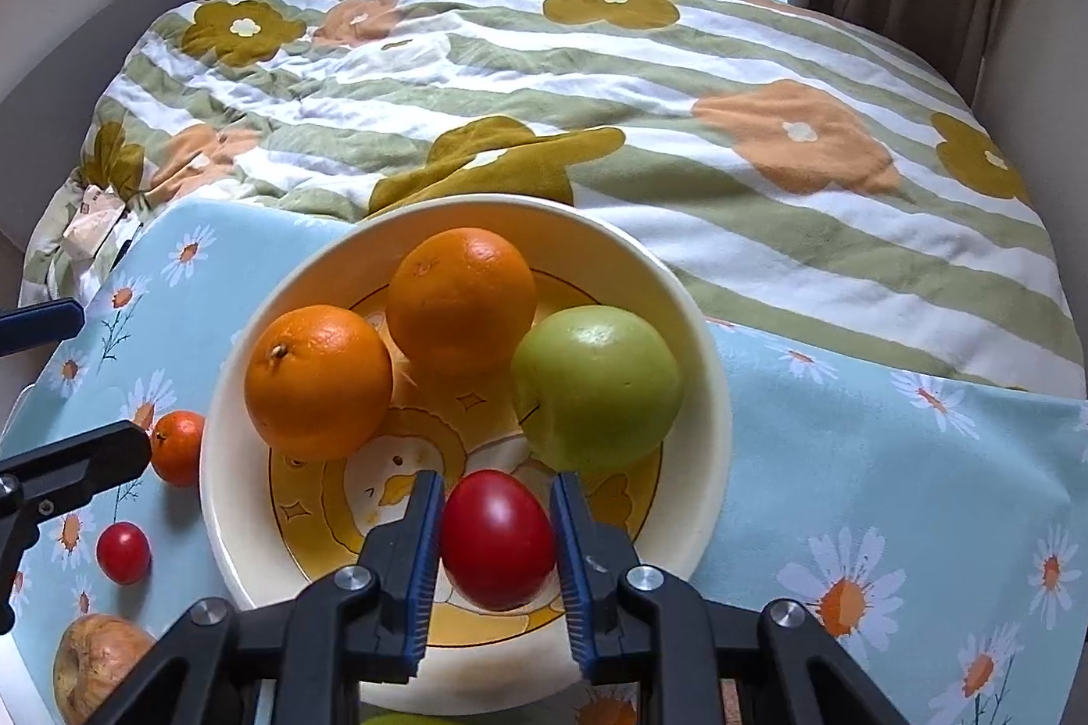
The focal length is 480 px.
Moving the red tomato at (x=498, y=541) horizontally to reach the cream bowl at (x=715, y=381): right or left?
Right.
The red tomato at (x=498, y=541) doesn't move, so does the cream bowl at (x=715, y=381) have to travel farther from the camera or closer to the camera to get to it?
Closer.
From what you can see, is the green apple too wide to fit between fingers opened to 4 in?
No.
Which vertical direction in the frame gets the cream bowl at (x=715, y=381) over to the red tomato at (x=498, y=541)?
Down.
